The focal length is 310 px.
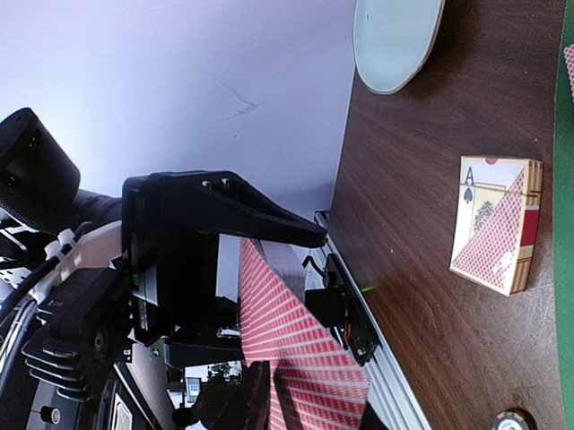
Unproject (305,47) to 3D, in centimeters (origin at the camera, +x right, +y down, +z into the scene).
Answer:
(2.3, -26.7, 44.4)

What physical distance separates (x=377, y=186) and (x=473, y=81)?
0.194m

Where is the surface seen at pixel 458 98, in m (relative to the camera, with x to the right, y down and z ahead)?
(0.147, -0.100, 0.227)

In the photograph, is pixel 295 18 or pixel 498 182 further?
pixel 295 18

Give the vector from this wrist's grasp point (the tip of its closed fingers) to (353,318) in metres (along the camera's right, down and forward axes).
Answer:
(0.090, 0.101, 0.332)

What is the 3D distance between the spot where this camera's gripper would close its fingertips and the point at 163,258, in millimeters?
90

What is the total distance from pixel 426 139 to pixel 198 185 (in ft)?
0.766

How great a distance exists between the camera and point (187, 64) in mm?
431

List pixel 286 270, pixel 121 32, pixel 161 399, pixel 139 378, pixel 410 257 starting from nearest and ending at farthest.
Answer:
1. pixel 286 270
2. pixel 410 257
3. pixel 121 32
4. pixel 139 378
5. pixel 161 399

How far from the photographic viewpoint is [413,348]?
0.292m

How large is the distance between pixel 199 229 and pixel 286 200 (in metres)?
0.457

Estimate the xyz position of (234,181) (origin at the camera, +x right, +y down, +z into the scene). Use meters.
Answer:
(-0.032, -0.018, 0.170)

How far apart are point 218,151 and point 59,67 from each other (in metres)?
0.337

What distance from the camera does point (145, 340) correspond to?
15.3cm

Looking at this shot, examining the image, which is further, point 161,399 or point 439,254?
point 161,399

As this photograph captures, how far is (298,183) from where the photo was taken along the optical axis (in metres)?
0.579

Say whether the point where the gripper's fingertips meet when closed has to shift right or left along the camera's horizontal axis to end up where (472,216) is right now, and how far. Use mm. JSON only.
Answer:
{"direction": "right", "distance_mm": 132}

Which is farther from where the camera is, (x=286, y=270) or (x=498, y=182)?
(x=498, y=182)

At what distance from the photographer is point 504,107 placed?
0.179 metres

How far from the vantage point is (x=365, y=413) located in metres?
0.060

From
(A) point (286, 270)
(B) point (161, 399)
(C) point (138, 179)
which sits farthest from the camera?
(B) point (161, 399)

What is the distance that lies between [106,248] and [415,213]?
280 mm

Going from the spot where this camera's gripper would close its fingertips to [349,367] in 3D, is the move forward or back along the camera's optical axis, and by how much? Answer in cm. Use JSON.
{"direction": "back", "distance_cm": 3.9}

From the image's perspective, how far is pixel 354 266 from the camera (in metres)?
0.446

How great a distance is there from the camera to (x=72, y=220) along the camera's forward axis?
16.7 cm

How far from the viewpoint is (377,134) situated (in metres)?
0.376

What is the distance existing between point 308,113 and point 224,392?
100.70 inches
